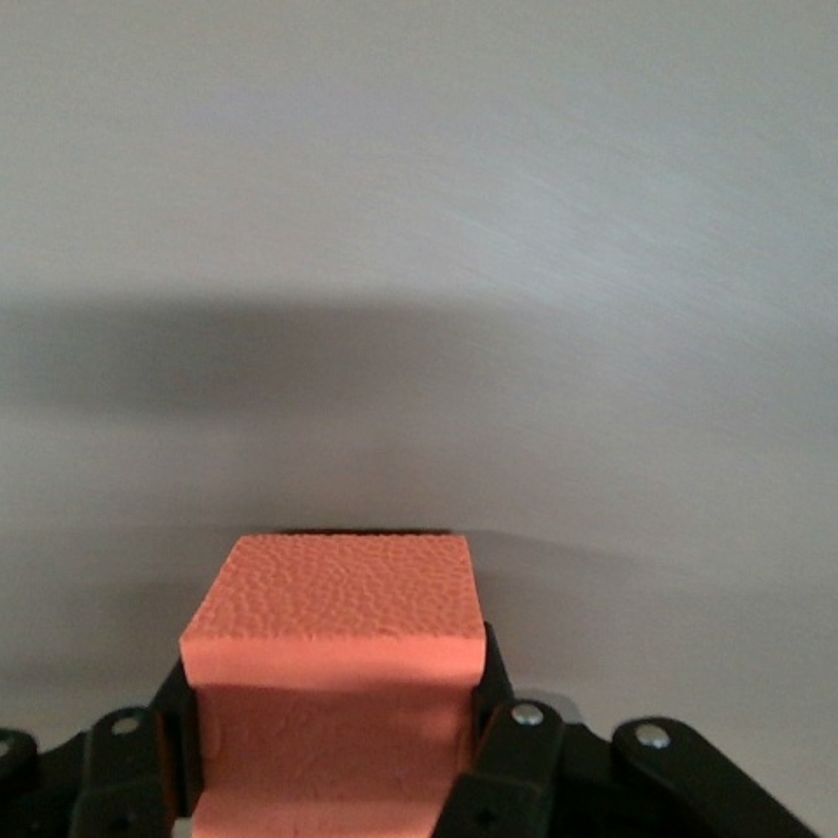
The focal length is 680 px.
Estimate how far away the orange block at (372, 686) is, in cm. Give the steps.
True span ≈ 5.3 cm
Edge pixels: (194, 686), (472, 686)
Apparent span = 472 − 194 = 278 px
Distance from the camera = focal length × true span / apparent span = 680 × 5.3 / 278 = 13.0 cm
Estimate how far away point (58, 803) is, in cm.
10.4
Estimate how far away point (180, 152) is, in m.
0.161
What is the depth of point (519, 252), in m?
0.161
